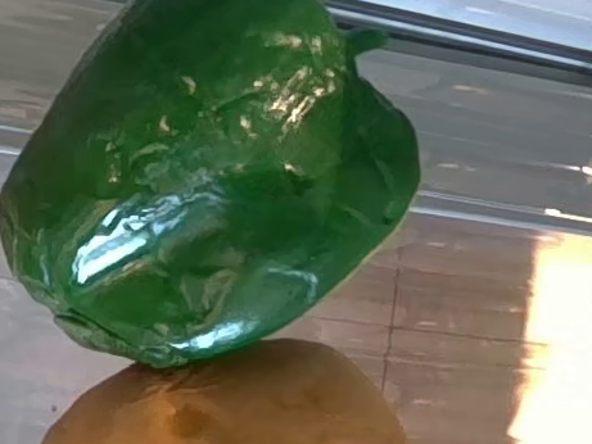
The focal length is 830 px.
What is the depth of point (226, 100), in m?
0.15
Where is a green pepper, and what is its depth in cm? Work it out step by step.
Pixel: (209, 186)
Endpoints: (56, 322), (345, 33)
Span in the image = sqrt((345 - 56)^2 + (322 - 33)^2) = 409 px
Real span: about 8.3 cm
Depth = focal length * real span / span in the image = 830 * 8.3 / 409 = 16.8 cm
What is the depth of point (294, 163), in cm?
15.9
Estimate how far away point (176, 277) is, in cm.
16.7
